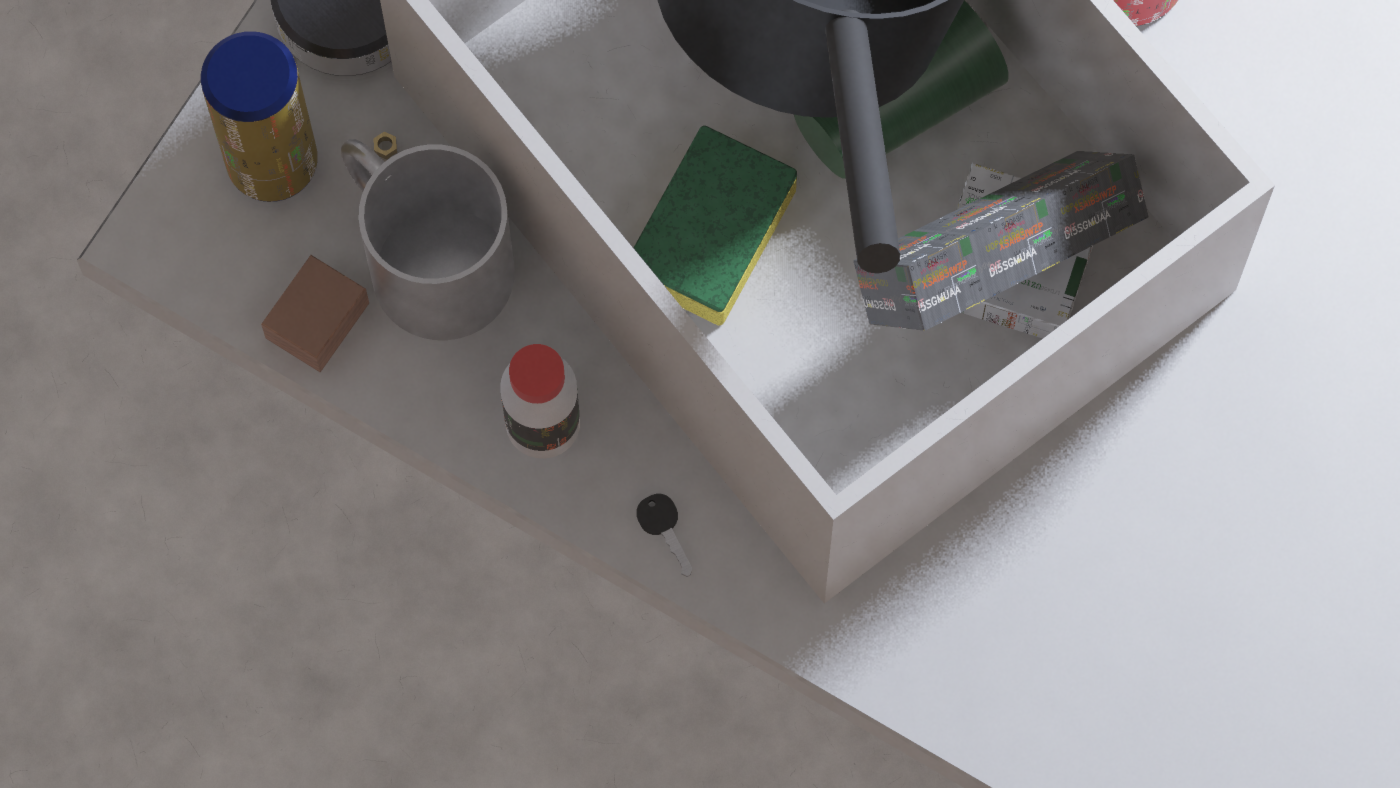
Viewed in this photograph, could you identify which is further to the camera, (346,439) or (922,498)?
(346,439)

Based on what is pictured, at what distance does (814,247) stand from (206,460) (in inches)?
35.17

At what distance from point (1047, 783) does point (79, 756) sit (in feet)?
3.357

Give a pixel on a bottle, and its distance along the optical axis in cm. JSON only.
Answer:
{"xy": [540, 402], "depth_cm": 227.4}

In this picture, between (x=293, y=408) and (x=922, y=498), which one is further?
(x=293, y=408)

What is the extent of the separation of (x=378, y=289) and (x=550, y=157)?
0.169 metres

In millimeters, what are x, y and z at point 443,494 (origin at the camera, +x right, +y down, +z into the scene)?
(-193, 76, 3147)

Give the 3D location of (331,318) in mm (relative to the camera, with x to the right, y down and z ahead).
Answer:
(-207, -42, 2350)

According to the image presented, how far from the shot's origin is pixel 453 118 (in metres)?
2.352

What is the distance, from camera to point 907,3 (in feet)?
7.648

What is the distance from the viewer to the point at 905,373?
2.366 meters

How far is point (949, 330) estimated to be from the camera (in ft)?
7.786

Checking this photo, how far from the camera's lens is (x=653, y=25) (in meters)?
2.430

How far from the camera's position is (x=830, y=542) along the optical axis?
2.209 meters

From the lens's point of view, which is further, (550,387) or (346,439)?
(346,439)

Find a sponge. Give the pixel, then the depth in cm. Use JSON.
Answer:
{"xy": [715, 222], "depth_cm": 236.1}

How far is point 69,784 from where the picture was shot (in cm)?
308.0

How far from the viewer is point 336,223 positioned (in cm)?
239.6

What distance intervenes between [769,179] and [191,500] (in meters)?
0.907
